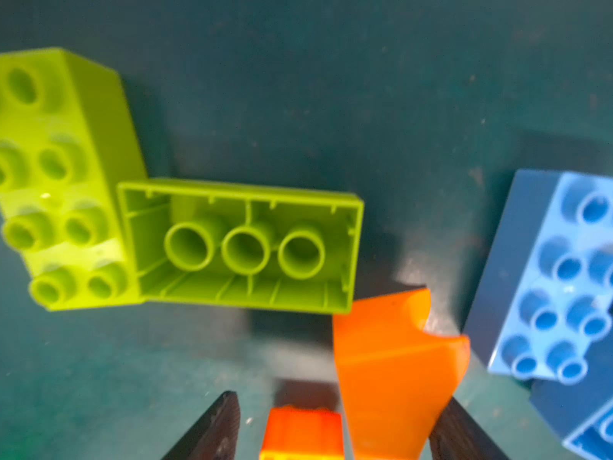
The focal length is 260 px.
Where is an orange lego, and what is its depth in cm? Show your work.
Pixel: (400, 368)
Edges: (340, 388), (467, 366)
Size in pixels = sqrt((467 - 340)^2 + (388 - 366)^2) = 129 px
Actual size ≈ 3.7 cm
Distance from the camera = focal length * actual size / size in pixels = 260 * 3.7 / 129 = 7.5 cm
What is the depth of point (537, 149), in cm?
8.5
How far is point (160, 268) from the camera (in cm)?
8.1
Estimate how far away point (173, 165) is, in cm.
8.6
